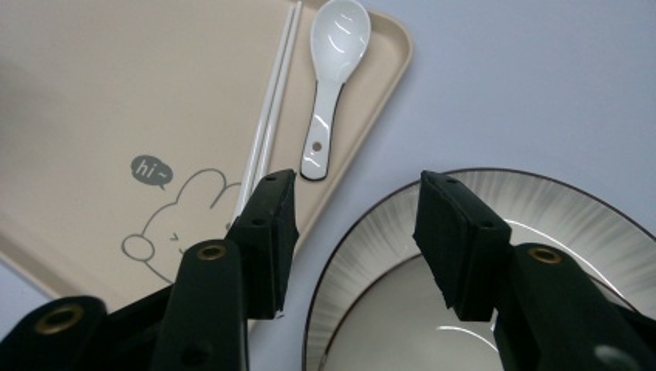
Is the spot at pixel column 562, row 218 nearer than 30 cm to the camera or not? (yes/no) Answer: Yes
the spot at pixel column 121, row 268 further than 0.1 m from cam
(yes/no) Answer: Yes
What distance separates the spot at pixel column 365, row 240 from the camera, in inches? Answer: 6.8
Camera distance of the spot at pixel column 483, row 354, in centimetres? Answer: 17.1
